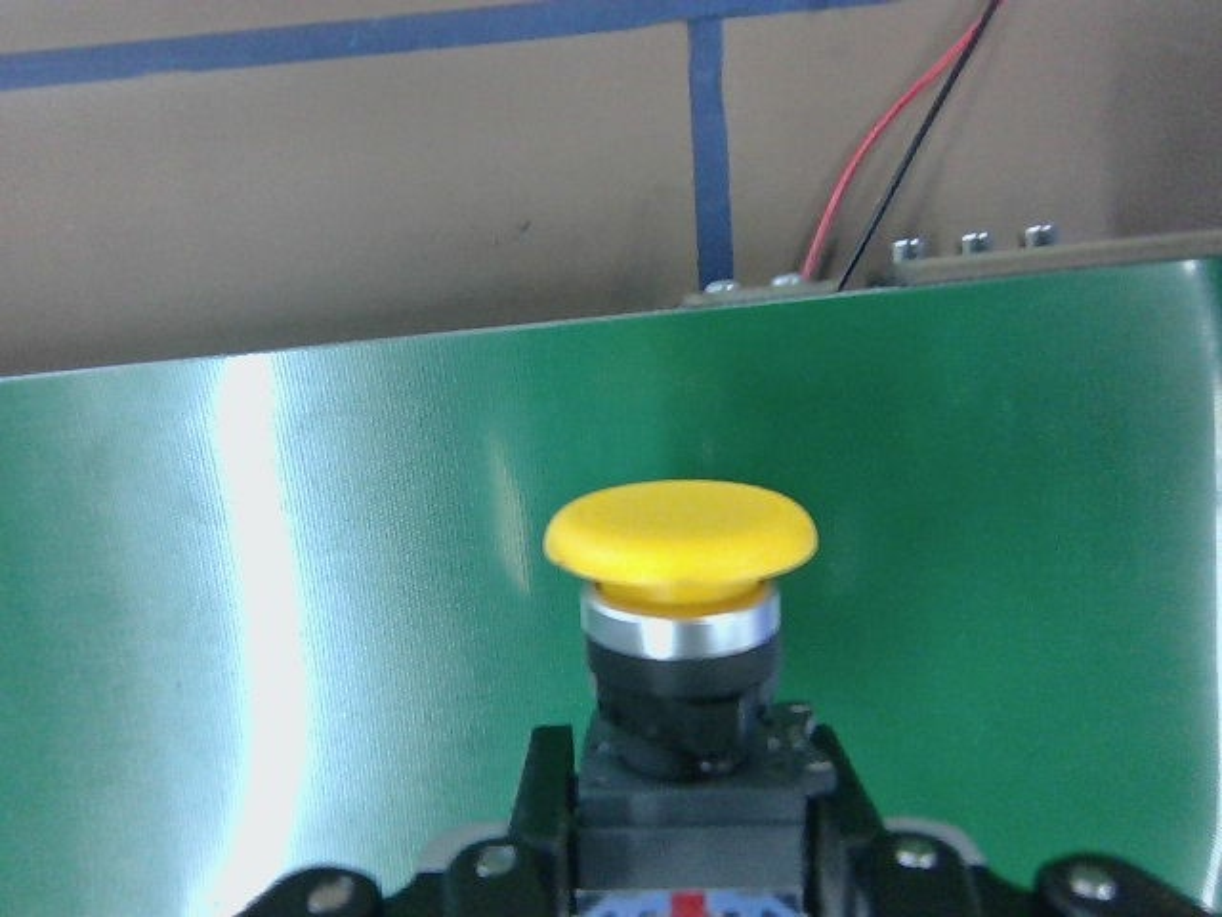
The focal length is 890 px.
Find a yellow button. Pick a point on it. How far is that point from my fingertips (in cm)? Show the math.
Where the fingertips would meet: pixel (680, 778), depth ≈ 16.0 cm
Yellow button: pixel (673, 549), depth ≈ 13.7 cm
Forward = object depth - fingertip depth = 13.7 - 16.0 = -2.3 cm
Right of the fingertips ≈ -0.3 cm
Down from the fingertips ≈ -4.4 cm
Straight-line distance = sqrt(forward^2 + right^2 + down^2) = sqrt((-2.3)^2 + (-0.3)^2 + (-4.4)^2) = 5.0 cm
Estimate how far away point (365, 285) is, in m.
0.265
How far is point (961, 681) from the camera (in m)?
0.203
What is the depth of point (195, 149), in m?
0.262
